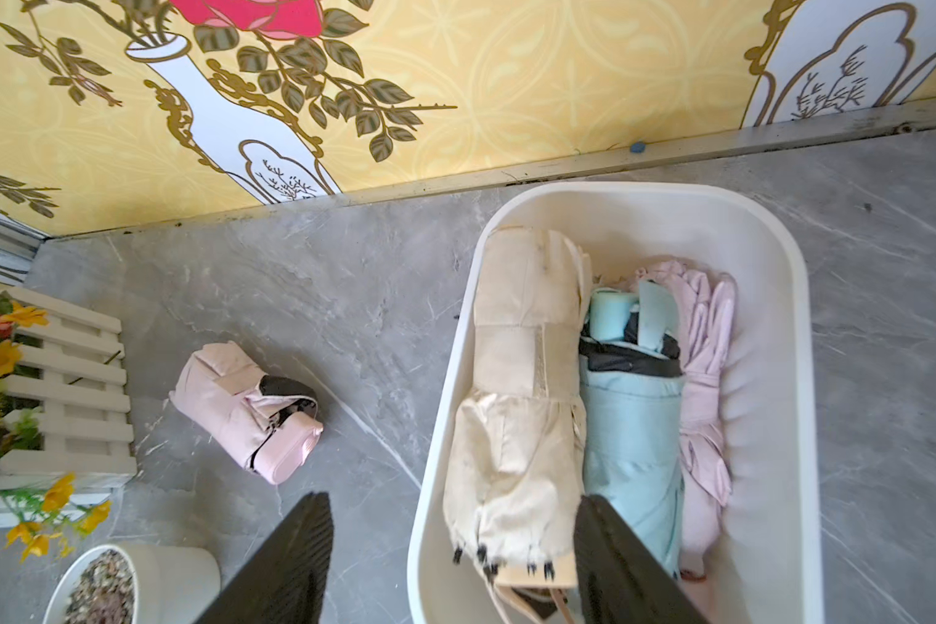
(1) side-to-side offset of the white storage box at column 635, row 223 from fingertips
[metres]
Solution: right by 0.112 metres
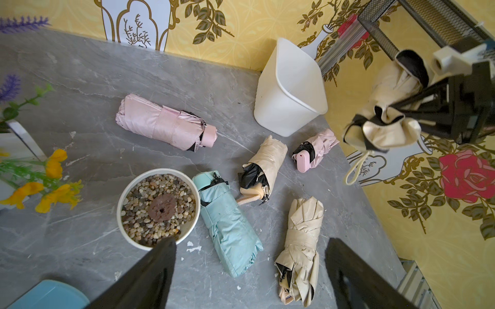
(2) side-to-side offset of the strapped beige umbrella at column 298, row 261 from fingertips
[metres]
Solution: right by 0.089 metres
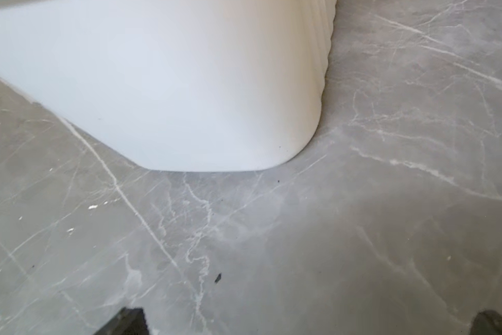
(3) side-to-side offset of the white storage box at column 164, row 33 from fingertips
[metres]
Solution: left by 0.046 metres
